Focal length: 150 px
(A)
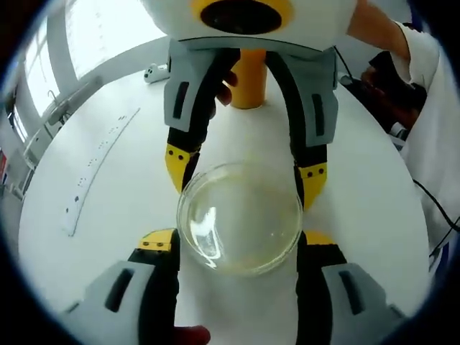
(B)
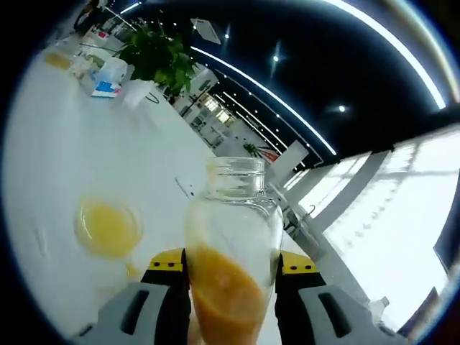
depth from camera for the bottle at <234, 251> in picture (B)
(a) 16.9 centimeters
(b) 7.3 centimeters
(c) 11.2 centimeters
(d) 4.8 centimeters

(b) 7.3 centimeters

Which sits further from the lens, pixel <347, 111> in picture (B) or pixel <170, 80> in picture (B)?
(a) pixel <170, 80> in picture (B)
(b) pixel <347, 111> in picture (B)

(b) pixel <347, 111> in picture (B)

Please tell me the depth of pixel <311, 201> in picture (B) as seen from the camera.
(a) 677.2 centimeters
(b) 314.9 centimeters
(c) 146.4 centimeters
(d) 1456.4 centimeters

(b) 314.9 centimeters

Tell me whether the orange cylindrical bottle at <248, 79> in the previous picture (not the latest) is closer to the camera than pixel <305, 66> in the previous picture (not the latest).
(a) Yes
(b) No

(b) No

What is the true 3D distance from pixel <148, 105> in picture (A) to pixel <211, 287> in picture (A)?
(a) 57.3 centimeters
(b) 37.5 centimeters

(b) 37.5 centimeters

